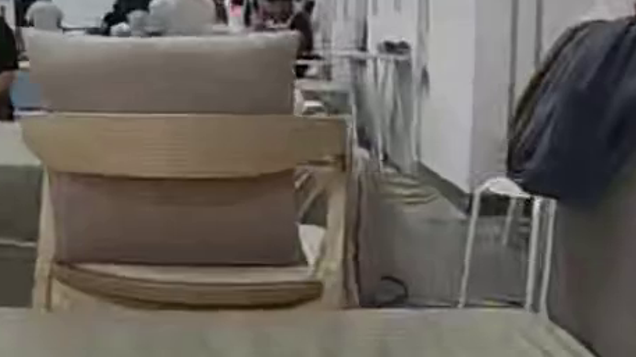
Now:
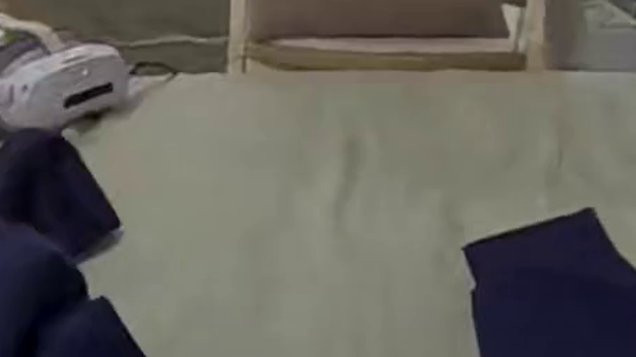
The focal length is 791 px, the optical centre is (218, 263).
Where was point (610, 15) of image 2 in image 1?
[440, 210]
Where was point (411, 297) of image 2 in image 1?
out of view
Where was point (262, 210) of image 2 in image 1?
out of view
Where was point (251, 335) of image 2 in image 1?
out of view
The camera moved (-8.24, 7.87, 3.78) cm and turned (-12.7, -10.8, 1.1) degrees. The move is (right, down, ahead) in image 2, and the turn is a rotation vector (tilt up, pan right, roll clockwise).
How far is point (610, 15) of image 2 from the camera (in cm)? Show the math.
Same point in image 1: (440, 210)
Lens distortion: too large to triangulate
Depth by eye ≈ 325.7 cm
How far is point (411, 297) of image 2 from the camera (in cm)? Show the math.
Same point in image 1: out of view, so can't triangulate
Depth by eye ≈ 49.3 cm
